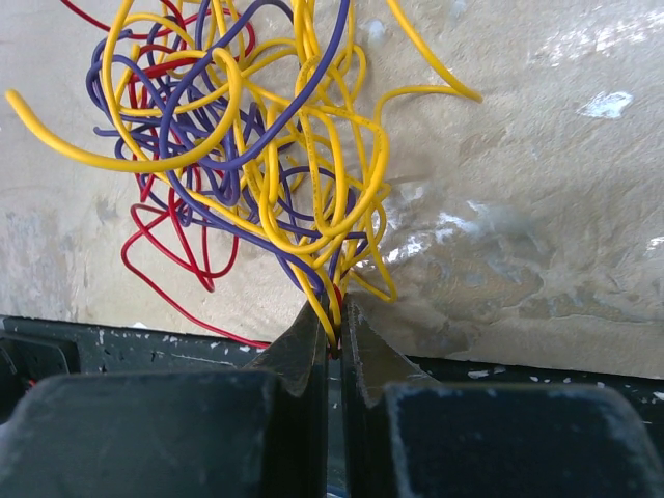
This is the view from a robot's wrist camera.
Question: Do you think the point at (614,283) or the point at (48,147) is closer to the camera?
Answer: The point at (614,283).

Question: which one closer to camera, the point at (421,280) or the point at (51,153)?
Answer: The point at (421,280).

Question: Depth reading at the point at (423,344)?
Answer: About 14.0 cm.

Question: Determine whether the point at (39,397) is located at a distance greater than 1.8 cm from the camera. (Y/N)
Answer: Y.

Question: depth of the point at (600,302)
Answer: About 10.9 cm.

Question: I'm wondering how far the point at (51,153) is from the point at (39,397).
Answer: About 27.9 cm.

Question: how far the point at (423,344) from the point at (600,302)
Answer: About 5.5 cm.

